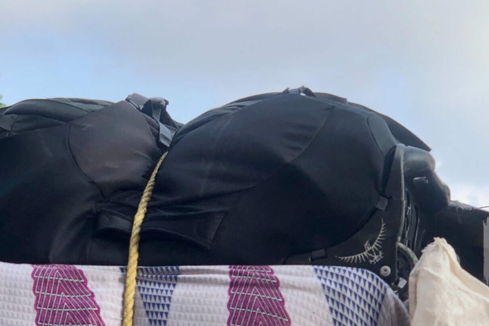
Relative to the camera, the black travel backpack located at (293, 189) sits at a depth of 1.57 meters.
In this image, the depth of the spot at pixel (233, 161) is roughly 1.59 meters.
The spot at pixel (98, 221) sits 1.60 meters from the camera.
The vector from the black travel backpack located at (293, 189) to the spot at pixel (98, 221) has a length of 0.25 meters.
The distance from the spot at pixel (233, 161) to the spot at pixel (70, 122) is 0.23 meters.
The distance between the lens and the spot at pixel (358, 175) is 1.57 meters.
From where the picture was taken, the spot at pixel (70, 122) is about 1.67 meters away.
